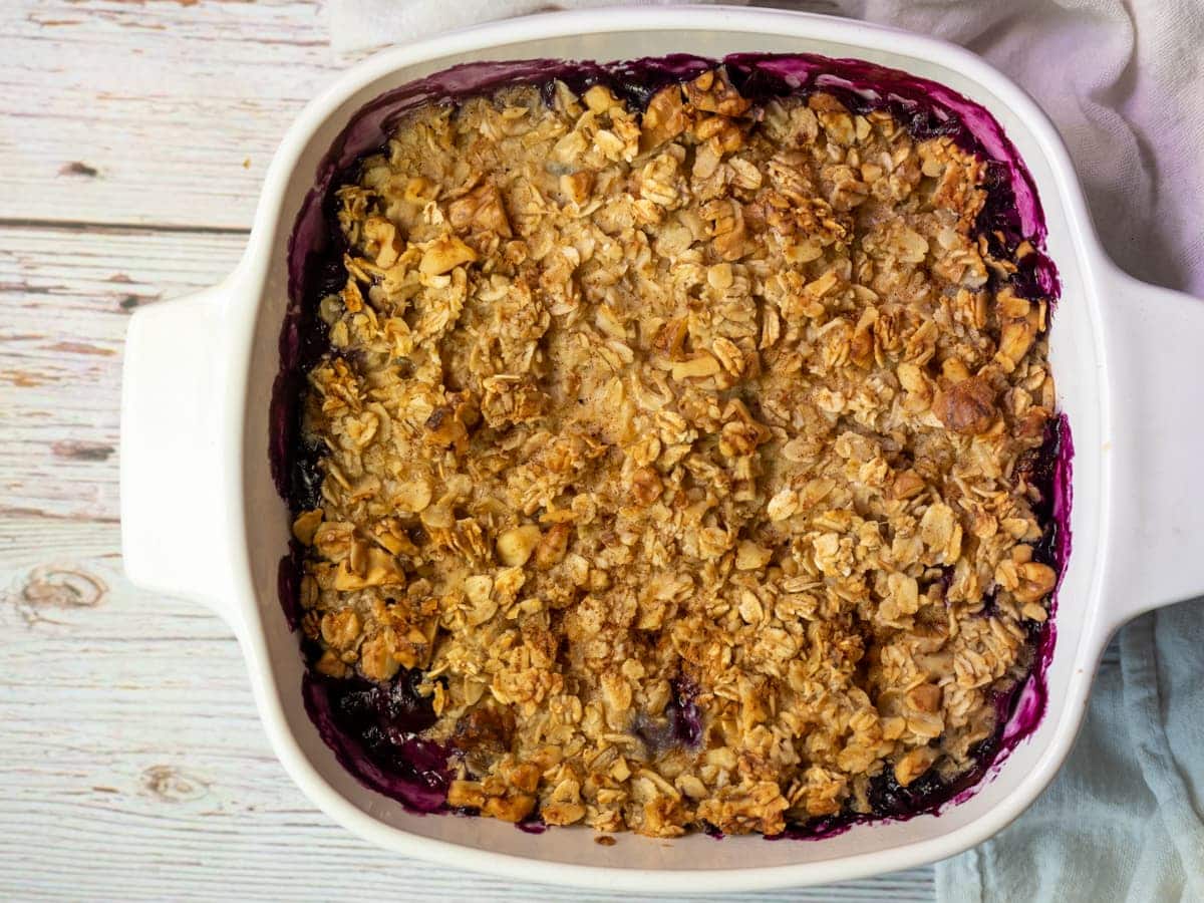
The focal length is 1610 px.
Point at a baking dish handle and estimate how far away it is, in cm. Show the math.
Location: (175, 449)
Endpoints: (175, 300), (177, 594)
Size in pixels = √((177 - 175)² + (594 - 300)²) = 294 px
True size ≈ 7.5 cm
Depth = focal length · true size / size in pixels = 1610 · 7.5 / 294 = 41.1 cm
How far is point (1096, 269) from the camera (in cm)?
40.3
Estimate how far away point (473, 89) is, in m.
0.423
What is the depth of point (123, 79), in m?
0.488
